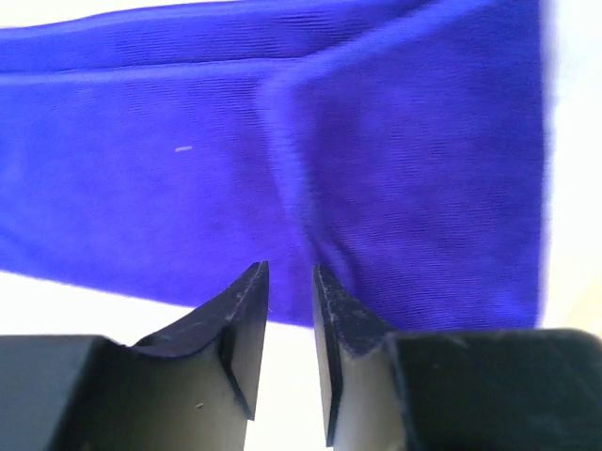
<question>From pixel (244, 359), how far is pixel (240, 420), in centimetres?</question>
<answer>about 1.5 centimetres</answer>
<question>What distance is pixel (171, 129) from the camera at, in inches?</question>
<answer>about 7.2 inches</answer>
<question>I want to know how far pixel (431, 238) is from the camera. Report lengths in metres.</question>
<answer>about 0.158 metres</answer>
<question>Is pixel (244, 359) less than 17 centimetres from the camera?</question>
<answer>yes</answer>
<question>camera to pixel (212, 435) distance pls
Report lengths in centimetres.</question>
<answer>about 7.4 centimetres</answer>
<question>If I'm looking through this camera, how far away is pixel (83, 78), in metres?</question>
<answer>about 0.186 metres</answer>
